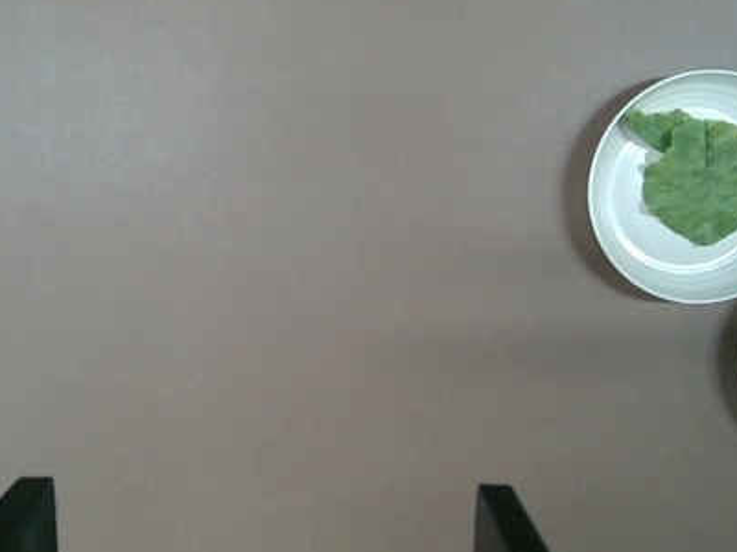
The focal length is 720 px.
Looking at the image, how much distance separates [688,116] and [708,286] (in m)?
0.148

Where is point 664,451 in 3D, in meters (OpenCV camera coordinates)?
(0.270, 0.161, 0.682)

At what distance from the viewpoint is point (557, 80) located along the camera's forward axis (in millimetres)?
623

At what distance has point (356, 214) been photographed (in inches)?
24.65

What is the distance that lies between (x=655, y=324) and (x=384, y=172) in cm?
28.1

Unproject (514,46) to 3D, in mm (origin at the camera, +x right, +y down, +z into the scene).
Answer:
(125, -197, 616)

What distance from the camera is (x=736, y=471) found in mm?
691

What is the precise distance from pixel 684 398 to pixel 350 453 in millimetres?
308

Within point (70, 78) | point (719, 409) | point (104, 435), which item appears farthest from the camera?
point (719, 409)

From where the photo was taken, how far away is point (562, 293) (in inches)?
25.66

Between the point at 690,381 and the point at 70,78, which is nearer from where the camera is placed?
the point at 70,78

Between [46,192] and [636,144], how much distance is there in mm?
512

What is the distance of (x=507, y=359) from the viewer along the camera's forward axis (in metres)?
0.657

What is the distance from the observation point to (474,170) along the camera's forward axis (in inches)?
24.77

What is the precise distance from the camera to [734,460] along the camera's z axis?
2.260 ft

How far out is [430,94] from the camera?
2.021 feet

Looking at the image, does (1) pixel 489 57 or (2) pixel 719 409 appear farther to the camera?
(2) pixel 719 409

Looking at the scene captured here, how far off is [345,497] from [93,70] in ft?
1.452

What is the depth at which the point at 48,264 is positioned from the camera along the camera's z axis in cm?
61.0

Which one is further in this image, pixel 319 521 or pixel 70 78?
pixel 319 521

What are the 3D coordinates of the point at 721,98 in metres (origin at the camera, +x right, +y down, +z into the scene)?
(0.299, -0.152, 0.624)

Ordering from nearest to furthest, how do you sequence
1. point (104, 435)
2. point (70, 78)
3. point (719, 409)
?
point (70, 78) → point (104, 435) → point (719, 409)

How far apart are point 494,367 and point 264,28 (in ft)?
1.183
